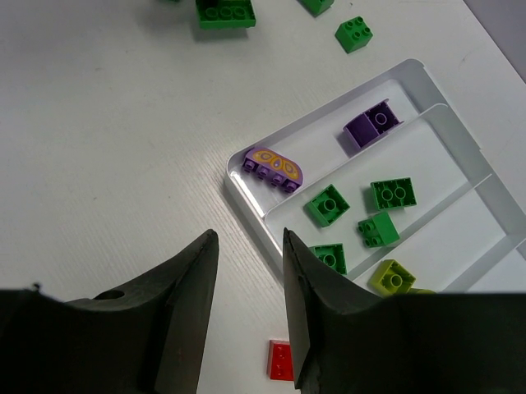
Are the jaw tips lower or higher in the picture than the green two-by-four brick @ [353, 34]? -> In the picture, the jaw tips appear lower than the green two-by-four brick @ [353, 34].
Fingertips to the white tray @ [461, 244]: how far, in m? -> It measures 0.333 m.
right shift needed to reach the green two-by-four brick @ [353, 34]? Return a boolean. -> True
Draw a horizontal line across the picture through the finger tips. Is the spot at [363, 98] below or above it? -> The spot at [363, 98] appears above the finger tips in the picture.
